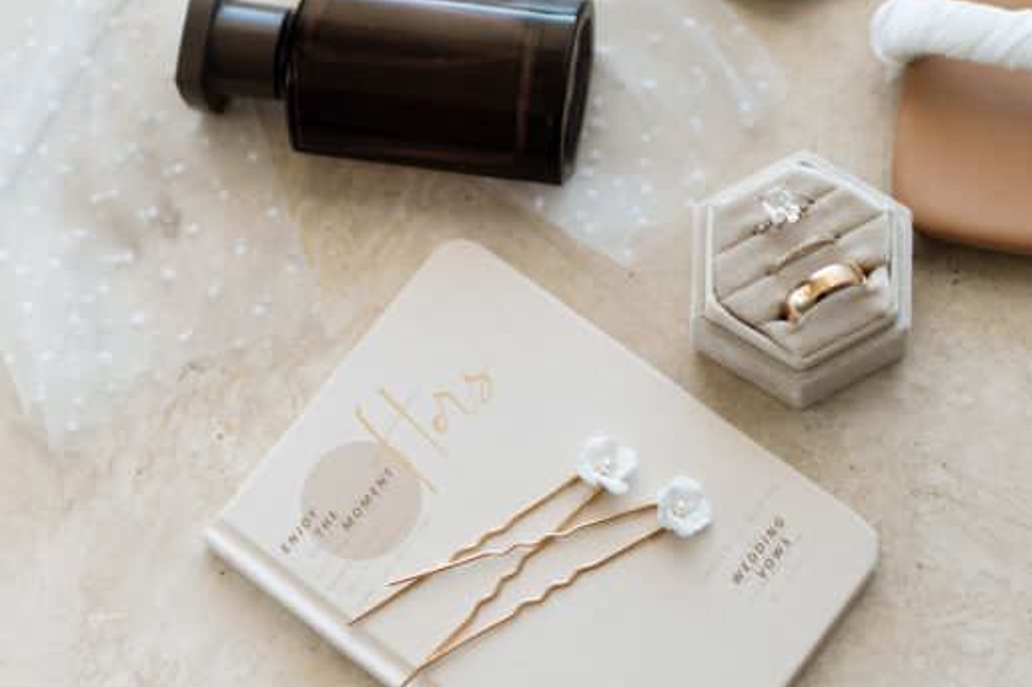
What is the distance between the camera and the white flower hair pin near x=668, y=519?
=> approx. 63.5cm
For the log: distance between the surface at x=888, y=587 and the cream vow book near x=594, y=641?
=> approx. 7.5cm
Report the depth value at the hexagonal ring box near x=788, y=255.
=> approx. 62.8cm
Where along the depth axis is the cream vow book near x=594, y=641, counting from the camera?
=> approx. 63.1cm
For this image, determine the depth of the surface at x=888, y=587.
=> approx. 64.2cm
